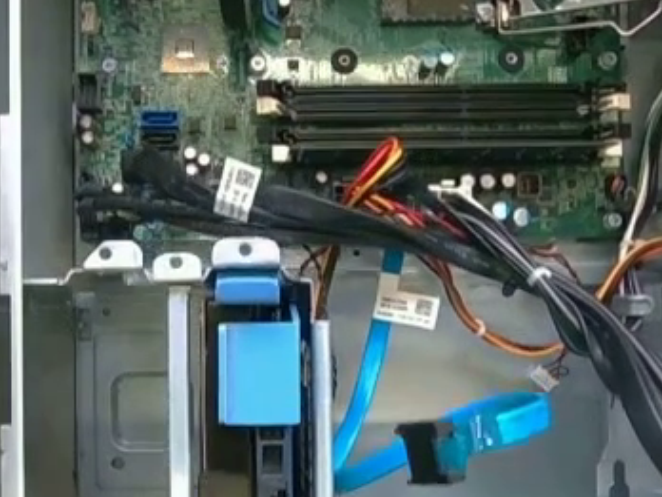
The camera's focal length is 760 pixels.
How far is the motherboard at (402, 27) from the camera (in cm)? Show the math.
Real size ≈ 23.8 cm
Opposite edges: (78, 27), (613, 27)
Size in pixels = 613 − 78 = 535 px
Depth = focal length × real size ÷ size in pixels = 760 × 23.8 ÷ 535 = 33.8 cm
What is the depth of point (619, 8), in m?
0.32
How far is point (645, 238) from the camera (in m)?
0.34
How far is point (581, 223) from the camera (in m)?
0.34
